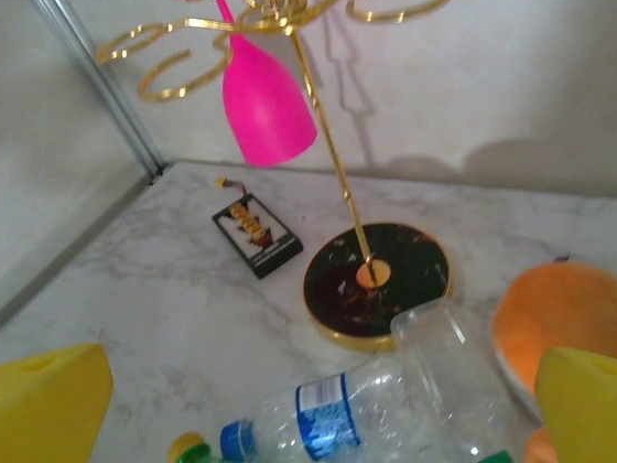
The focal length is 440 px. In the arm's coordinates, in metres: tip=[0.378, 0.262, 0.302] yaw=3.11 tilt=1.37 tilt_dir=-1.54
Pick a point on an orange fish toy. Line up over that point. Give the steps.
Orange fish toy: at (580, 320)
Going straight down, the gripper lands: below the picture
Gap right in the picture ≈ 0.121 m
Gap up in the picture ≈ 0.127 m
Picture right, in the arm's axes = (cos(yaw), sin(yaw)) = (cos(3.11), sin(3.11)) = (-1.000, 0.032)
Picture up, in the arm's axes = (-sin(yaw), cos(yaw)) = (-0.032, -1.000)
Move = gap right * picture right + gap up * picture up = 0.121 * (-1.000, 0.032) + 0.127 * (-0.032, -1.000) = (-0.125, -0.123) m
Goal = tip + move = (0.378, 0.262) + (-0.125, -0.123) = (0.253, 0.139) m
Length of the move = sqrt((-0.125)^2 + (-0.123)^2) = 0.175 m
Lined up already (within 0.02 m)? 0.175 >= 0.02, so no
